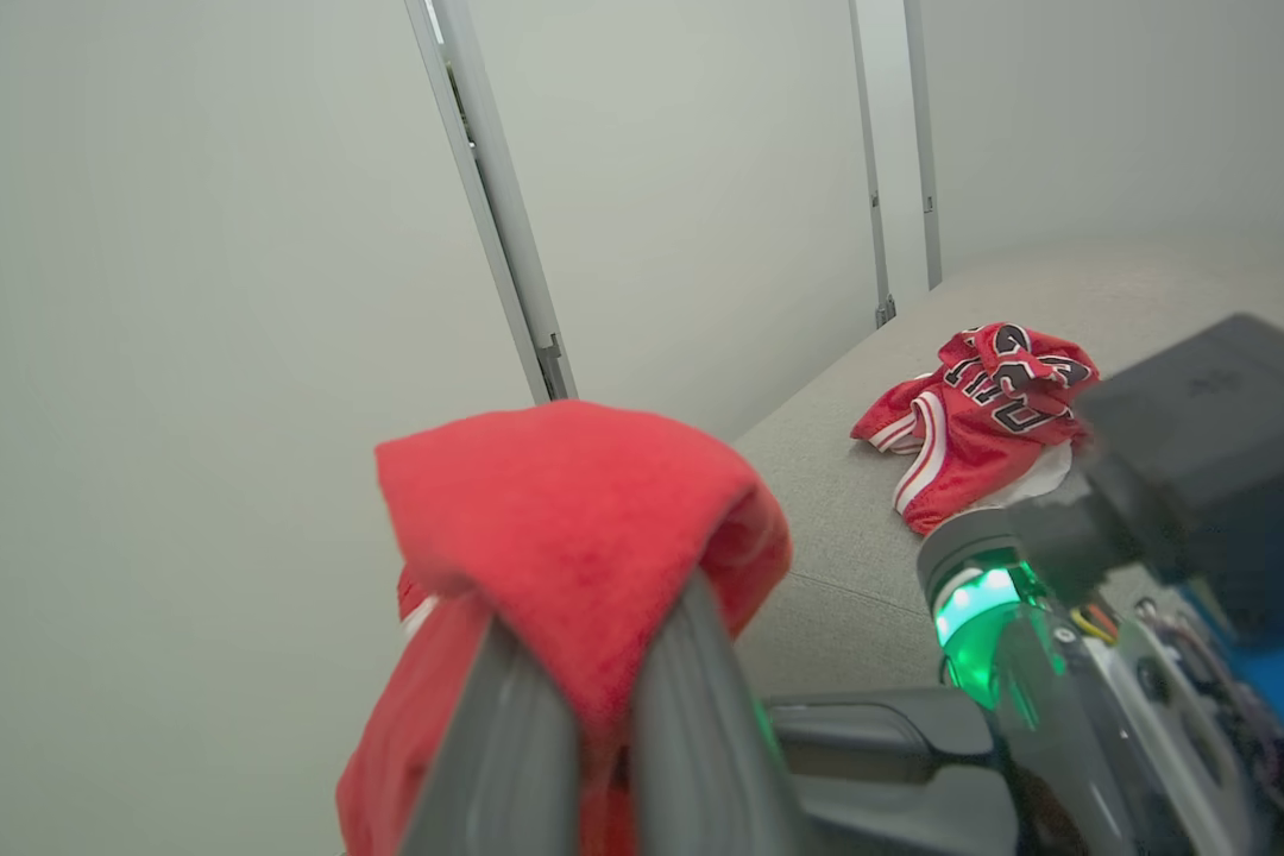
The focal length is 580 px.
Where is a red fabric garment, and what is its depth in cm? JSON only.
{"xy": [980, 414], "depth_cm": 43.7}
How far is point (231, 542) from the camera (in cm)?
53.7
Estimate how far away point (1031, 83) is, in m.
1.050
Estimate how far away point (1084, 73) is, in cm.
98.1
